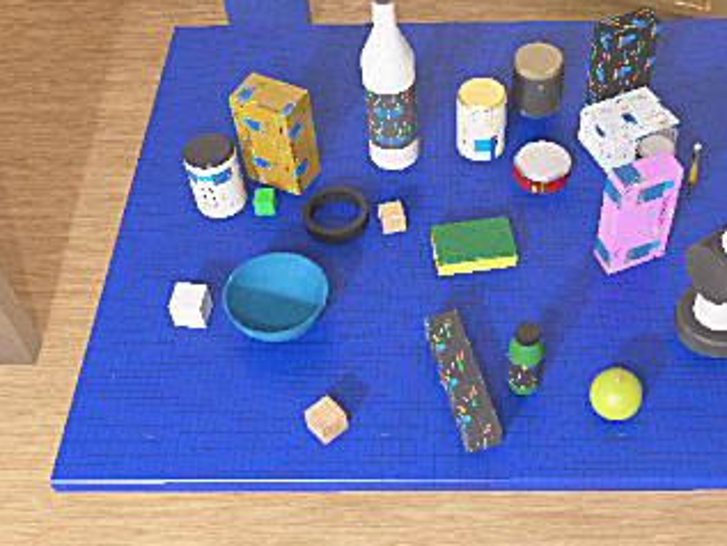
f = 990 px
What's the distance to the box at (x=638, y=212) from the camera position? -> 130 centimeters.
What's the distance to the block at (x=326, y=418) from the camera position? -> 122 centimeters.
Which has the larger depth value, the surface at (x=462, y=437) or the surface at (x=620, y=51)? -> The surface at (x=620, y=51).
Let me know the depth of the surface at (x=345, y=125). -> 162 centimeters.
